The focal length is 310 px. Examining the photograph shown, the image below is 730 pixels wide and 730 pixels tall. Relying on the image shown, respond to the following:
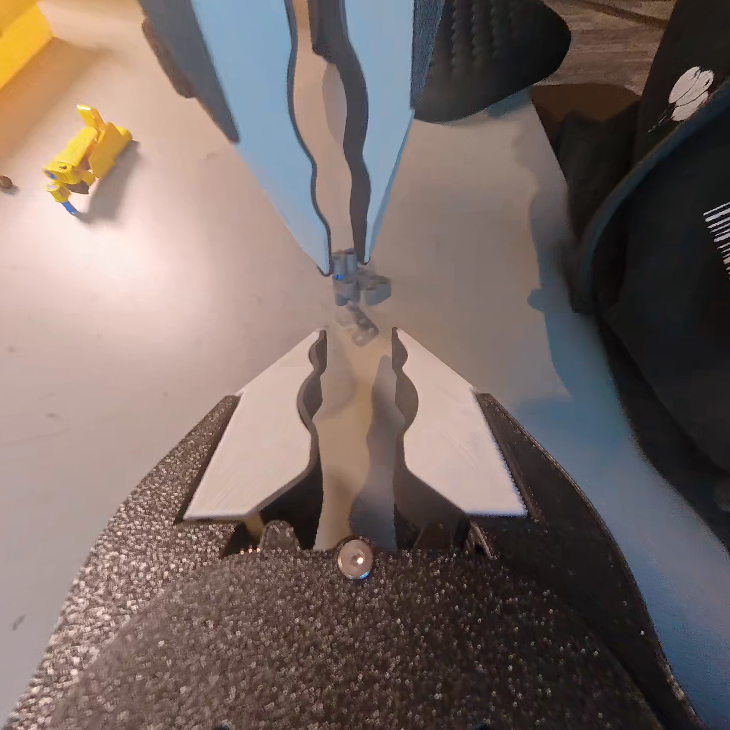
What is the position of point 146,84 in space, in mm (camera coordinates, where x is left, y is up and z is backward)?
(170, 217, -237)

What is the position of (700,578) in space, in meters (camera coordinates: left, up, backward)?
(-0.156, -0.099, -0.142)

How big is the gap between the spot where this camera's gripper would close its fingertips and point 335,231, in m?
0.089

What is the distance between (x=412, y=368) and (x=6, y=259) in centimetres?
24.9

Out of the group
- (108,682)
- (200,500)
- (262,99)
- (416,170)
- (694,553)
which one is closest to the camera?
(108,682)

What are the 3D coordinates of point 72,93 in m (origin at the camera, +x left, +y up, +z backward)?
(0.220, 0.204, -0.230)

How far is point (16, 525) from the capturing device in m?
0.137

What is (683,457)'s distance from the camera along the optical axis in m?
0.148

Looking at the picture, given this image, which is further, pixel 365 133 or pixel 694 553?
pixel 694 553

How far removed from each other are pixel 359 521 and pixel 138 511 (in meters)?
0.103

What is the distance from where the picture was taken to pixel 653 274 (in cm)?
14.3

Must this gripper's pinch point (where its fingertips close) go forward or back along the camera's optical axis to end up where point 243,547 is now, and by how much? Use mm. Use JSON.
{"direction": "back", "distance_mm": 93}

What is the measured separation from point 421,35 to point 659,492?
0.223 meters

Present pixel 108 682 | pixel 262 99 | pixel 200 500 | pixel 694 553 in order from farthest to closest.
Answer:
1. pixel 694 553
2. pixel 262 99
3. pixel 200 500
4. pixel 108 682

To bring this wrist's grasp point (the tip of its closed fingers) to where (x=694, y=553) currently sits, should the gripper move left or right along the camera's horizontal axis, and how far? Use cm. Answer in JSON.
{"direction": "right", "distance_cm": 15.7}

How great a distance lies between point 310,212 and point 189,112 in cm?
19.8

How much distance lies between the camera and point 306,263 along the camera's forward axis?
0.191m

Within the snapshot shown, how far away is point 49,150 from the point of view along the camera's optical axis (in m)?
0.211

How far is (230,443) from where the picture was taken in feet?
0.257

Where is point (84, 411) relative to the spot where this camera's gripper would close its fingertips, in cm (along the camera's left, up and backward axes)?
(14.2, -3.8, -0.2)

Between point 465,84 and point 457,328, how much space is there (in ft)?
0.637

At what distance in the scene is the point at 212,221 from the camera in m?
0.198

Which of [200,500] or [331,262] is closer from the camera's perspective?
[200,500]

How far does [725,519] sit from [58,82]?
0.500 meters

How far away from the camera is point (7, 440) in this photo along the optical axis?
5.86 inches

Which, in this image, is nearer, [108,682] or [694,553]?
[108,682]

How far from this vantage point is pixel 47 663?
0.048 metres
